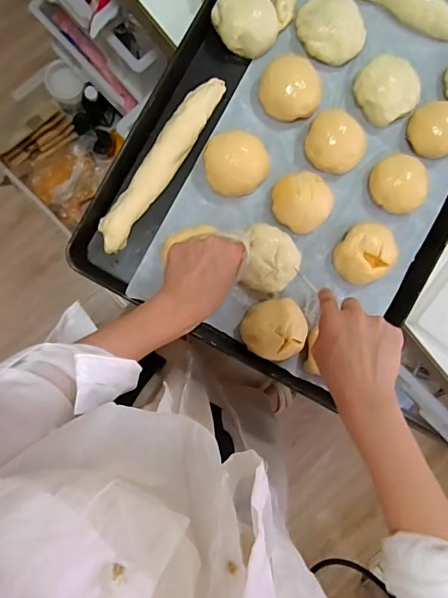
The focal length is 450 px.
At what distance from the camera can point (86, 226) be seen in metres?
0.522

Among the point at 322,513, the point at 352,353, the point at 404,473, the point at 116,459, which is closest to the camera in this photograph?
the point at 116,459

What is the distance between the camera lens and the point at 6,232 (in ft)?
4.260

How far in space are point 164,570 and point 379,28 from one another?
0.638 metres

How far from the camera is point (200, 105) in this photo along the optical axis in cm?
53.0

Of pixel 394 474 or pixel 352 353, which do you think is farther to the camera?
pixel 352 353

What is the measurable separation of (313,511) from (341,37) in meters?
1.309

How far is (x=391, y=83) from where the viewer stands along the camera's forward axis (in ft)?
1.771

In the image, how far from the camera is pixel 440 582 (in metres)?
0.304

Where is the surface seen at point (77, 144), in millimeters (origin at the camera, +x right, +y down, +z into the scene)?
(-401, -422, 1238)

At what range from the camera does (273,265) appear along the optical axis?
1.729 ft

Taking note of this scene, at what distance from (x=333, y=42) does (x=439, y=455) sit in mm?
1385

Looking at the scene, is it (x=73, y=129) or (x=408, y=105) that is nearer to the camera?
(x=408, y=105)

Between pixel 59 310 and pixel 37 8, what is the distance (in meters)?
0.733

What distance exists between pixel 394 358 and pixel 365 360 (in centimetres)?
2.9

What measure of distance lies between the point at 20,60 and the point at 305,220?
115.5 cm

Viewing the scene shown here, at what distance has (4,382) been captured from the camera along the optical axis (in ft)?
1.117

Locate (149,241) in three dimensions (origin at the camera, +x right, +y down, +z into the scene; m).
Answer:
(-0.091, -0.070, 0.547)

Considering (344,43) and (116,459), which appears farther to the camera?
(344,43)

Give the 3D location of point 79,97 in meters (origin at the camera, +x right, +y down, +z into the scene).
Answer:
(-0.388, -0.540, 1.212)

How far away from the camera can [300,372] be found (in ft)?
1.854

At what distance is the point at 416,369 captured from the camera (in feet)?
2.658

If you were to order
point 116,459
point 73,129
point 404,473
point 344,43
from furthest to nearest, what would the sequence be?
point 73,129
point 344,43
point 404,473
point 116,459
